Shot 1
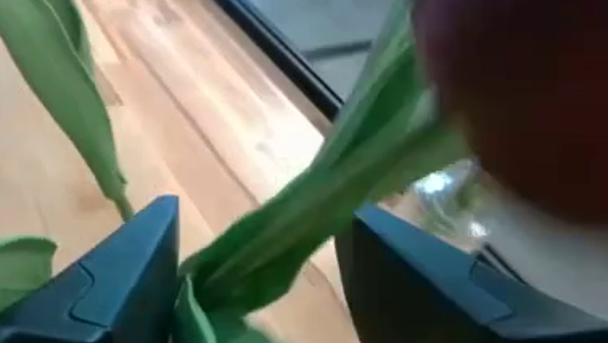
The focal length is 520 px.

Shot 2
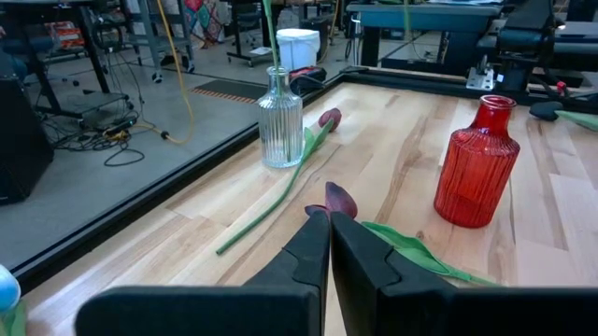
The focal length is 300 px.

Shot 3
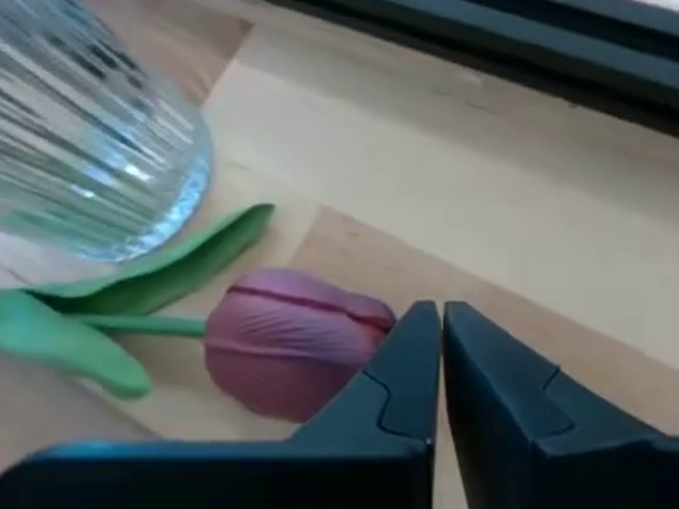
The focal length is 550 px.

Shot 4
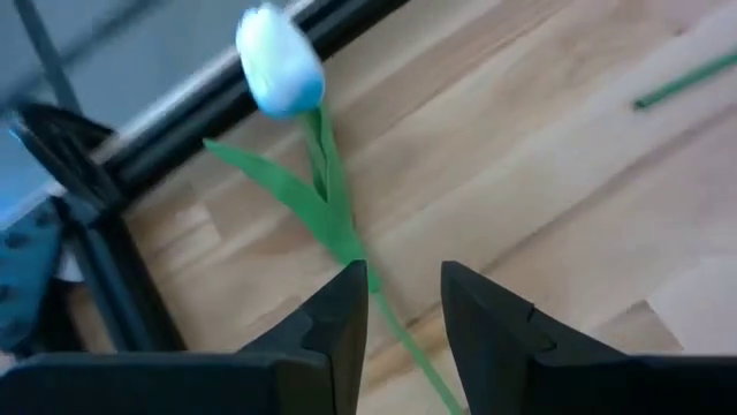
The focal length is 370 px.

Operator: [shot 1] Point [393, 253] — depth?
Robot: approx. 3.3 inches
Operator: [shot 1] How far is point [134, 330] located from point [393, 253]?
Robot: approx. 1.6 inches
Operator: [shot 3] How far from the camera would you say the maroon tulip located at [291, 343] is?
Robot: approx. 4.8 inches
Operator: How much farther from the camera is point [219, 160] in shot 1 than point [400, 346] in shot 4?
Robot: 10.1 inches
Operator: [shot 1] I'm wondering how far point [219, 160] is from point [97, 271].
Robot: approx. 14.7 inches
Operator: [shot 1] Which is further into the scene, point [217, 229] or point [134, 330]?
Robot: point [217, 229]
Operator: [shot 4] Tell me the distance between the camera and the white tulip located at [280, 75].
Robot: approx. 6.2 inches
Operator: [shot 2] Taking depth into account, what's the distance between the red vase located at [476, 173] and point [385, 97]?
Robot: approx. 16.1 inches
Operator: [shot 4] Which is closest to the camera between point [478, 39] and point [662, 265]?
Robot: point [662, 265]
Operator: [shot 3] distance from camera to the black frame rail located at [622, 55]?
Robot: approx. 4.7 inches
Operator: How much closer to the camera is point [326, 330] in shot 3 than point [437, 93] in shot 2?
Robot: 21.7 inches
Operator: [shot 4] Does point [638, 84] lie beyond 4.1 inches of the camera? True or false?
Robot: true
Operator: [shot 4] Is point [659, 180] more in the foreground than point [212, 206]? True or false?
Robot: true
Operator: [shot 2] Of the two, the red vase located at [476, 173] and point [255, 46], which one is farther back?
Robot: point [255, 46]
